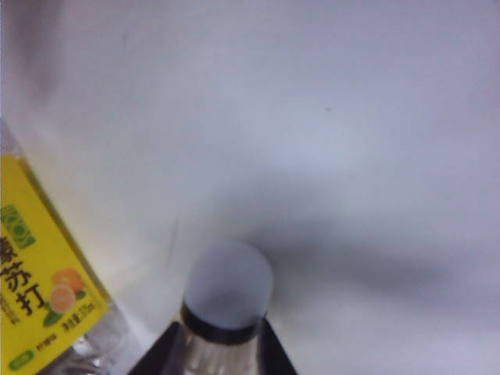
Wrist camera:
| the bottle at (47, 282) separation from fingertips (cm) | 9.4 |
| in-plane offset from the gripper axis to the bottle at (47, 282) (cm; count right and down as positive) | -7.8, 2.7 |
